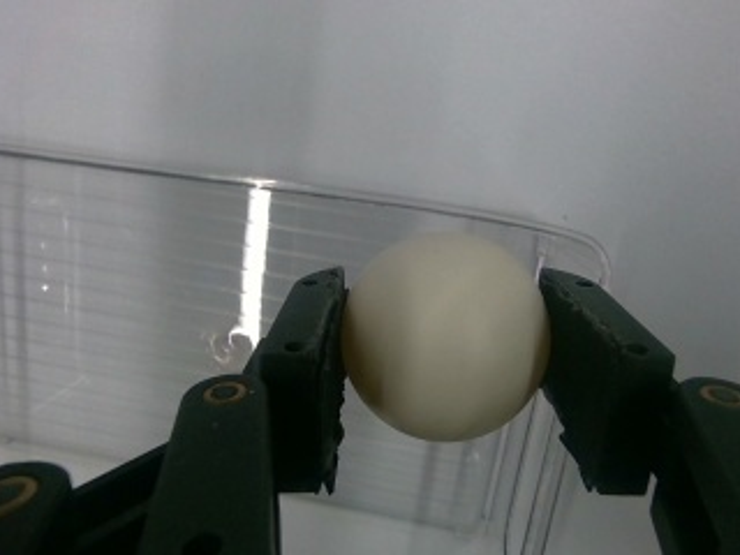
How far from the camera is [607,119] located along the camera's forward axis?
7.15 inches

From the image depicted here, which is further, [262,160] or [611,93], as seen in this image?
[262,160]

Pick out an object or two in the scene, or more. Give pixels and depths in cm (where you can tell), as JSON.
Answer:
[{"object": "cream ball", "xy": [445, 336], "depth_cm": 7.4}, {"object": "clear plastic tray", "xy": [105, 278]}]

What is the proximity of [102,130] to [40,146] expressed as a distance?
0.031m

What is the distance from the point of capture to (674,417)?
2.54 inches

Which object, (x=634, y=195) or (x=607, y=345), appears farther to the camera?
(x=634, y=195)

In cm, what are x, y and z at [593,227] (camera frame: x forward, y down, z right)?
(19.1, -1.9, 8.8)

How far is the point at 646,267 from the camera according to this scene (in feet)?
0.628

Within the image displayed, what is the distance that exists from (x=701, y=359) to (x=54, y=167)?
284 mm

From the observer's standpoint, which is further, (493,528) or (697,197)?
(493,528)

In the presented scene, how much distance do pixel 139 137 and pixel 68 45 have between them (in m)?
0.046

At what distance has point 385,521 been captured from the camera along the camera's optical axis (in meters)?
0.239

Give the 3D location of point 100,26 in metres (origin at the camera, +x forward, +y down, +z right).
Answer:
(0.205, -0.101, -0.108)

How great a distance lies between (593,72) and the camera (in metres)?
0.179

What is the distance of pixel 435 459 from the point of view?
0.226 metres

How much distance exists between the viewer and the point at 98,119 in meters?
0.214

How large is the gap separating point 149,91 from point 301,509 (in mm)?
201

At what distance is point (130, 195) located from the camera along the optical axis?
219 millimetres
